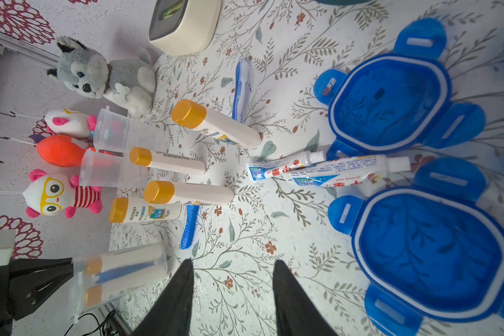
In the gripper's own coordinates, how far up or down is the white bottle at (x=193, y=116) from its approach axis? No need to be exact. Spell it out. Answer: Up by two inches
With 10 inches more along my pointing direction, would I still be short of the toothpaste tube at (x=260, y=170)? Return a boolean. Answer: False
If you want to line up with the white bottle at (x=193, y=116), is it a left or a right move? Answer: Left
